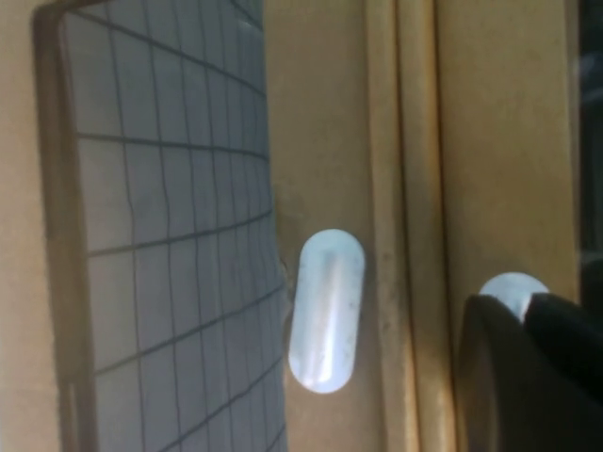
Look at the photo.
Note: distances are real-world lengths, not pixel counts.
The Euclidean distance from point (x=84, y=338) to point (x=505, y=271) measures 0.131m.
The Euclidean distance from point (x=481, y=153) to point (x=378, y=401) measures 0.062m.
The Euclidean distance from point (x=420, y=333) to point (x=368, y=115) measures 0.052m.
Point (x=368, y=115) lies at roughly 0.132m from the camera.
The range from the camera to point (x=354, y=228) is 0.135m.
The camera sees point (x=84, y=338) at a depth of 0.185m.
